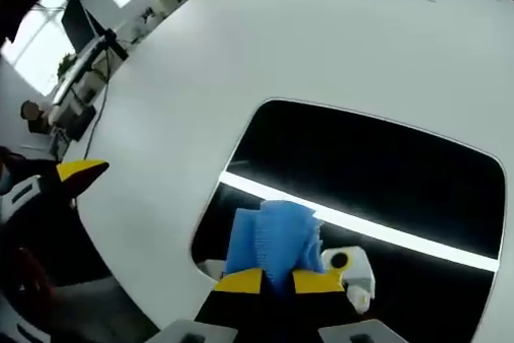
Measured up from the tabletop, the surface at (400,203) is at 0.000 m.
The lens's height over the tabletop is 0.142 m.
